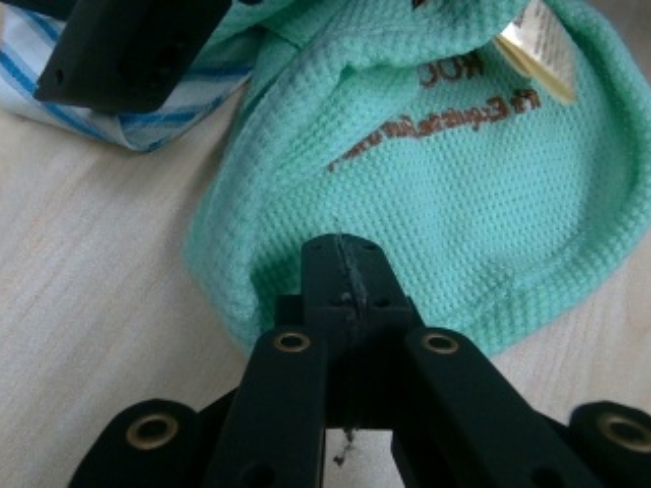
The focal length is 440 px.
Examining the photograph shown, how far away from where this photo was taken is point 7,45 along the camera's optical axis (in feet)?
0.344

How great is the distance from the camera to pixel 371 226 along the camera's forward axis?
0.378ft

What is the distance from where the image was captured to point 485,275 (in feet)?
0.398

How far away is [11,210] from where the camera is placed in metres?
0.102

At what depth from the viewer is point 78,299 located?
101 mm

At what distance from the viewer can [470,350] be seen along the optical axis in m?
0.065

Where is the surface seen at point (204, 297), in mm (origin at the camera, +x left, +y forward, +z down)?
(30, 107, 13)

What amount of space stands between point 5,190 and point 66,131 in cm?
2.1

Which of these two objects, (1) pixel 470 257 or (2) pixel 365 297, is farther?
(1) pixel 470 257

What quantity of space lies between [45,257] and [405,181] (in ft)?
0.300

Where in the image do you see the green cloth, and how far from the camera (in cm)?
(489,192), 12.7 cm

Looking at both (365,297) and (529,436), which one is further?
(365,297)

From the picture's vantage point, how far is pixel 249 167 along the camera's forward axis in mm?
82

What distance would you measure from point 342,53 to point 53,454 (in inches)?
4.26

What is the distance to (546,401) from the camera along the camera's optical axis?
0.121 metres

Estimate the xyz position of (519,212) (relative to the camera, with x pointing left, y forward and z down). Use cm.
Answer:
(-5.5, 12.9, -0.9)

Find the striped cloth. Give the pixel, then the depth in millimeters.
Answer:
[141, 129], 110 millimeters

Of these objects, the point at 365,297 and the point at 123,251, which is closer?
the point at 365,297

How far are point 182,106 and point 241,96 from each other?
0.056ft
